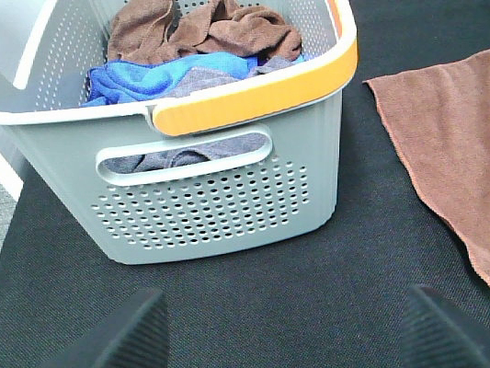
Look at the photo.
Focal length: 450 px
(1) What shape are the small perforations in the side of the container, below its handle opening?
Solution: The small perforations are round.
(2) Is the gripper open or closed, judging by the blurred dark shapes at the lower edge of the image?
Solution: The gripper appears to be open, as the two dark shapes are widely separated.
(3) how far left-right is the grey basket at pixel (203,197) relative to the hand
Measure in cm.
Solution: Left 5.9cm.
(4) How far ahead of your fingertips is the grey basket at pixel (203,197), counting only the way the gripper faces? Measure in cm.
Solution: 23.2cm.
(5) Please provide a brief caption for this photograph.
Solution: Laundry basket of cloths on a dark surface
